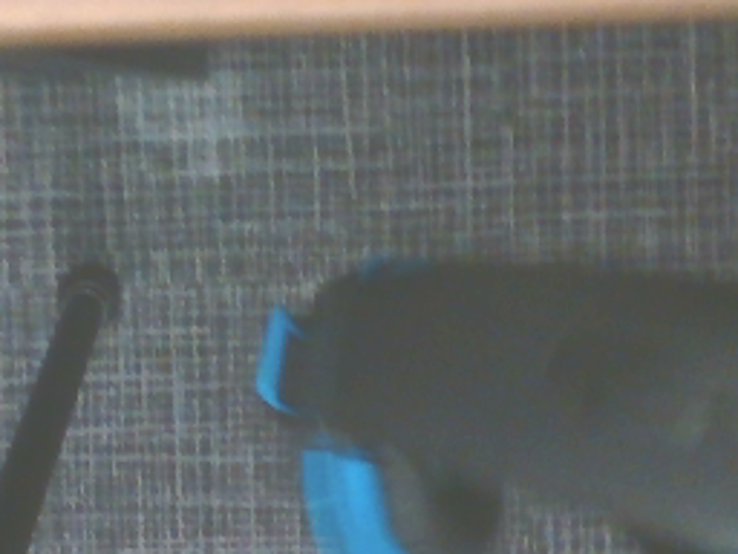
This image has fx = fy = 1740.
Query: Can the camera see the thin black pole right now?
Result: Yep.
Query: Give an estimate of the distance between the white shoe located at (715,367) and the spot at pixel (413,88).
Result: Not in view.
